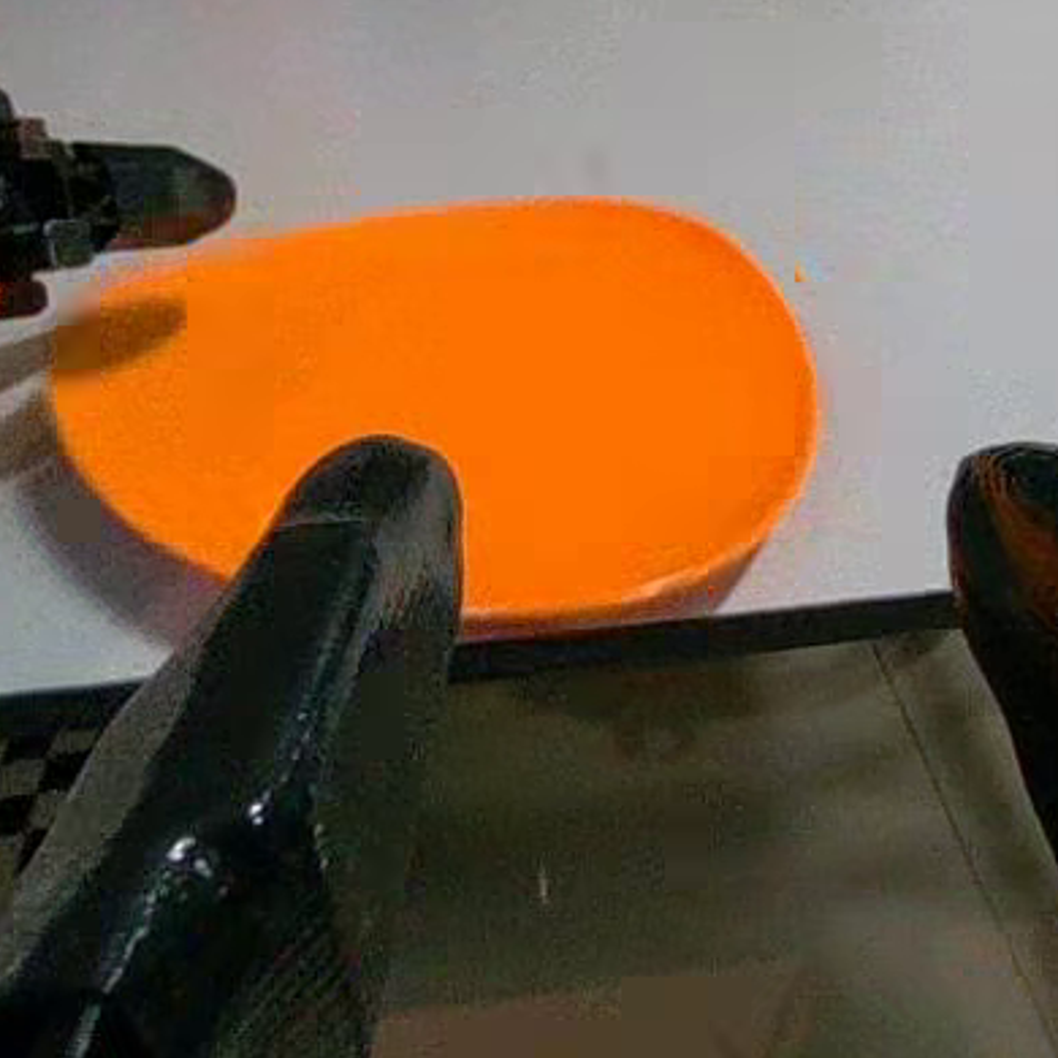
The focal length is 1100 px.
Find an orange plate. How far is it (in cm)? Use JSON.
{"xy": [486, 373], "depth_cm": 34.8}
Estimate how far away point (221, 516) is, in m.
0.289
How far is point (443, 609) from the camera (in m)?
0.089
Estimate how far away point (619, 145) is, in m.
0.499
